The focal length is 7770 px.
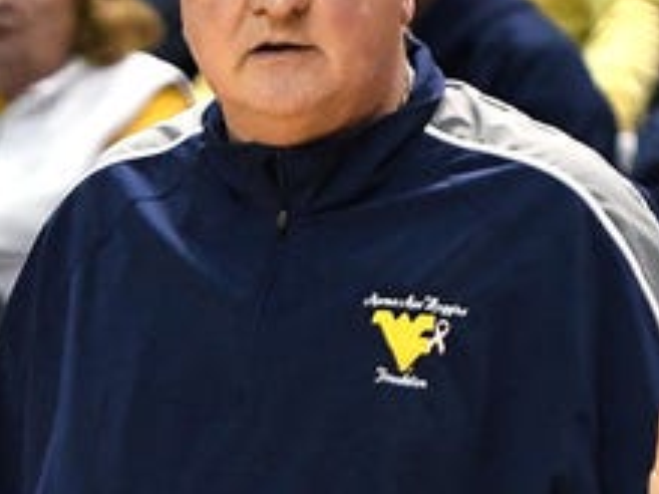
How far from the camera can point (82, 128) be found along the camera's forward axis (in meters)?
14.6

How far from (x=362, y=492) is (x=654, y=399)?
0.27 m

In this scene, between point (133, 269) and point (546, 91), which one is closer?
point (133, 269)

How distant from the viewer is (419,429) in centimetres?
689

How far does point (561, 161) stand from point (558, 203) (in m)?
0.09

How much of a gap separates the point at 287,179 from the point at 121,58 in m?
7.70

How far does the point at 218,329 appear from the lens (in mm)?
7117

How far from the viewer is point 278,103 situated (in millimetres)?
7077

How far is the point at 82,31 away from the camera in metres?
14.9

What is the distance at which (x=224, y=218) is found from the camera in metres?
7.27

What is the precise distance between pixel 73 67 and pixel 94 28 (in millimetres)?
88

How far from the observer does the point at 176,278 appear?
7.21 m

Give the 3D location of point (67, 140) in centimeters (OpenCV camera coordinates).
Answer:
(-49, -20, 1460)

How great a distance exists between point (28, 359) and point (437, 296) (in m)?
0.66

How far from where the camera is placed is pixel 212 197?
24.0ft

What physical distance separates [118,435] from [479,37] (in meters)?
6.84

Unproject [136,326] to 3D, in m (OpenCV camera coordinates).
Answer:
(-0.18, 0.07, 7.22)

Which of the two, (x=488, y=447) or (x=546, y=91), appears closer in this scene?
(x=488, y=447)

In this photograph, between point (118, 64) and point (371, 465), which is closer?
point (371, 465)

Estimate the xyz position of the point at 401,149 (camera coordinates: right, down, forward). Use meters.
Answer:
(0.07, -0.09, 7.18)

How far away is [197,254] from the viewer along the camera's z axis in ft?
23.7
